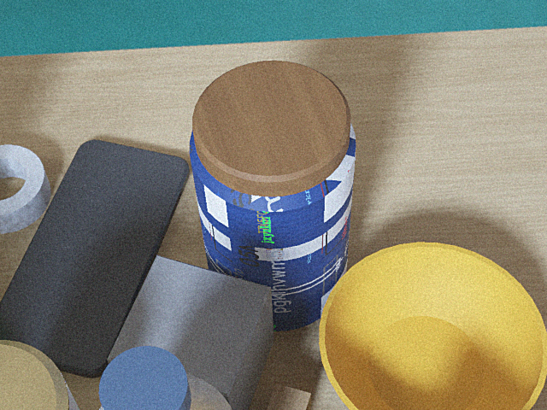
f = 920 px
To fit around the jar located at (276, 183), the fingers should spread 7cm.
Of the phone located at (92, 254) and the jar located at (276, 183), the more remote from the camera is the phone.
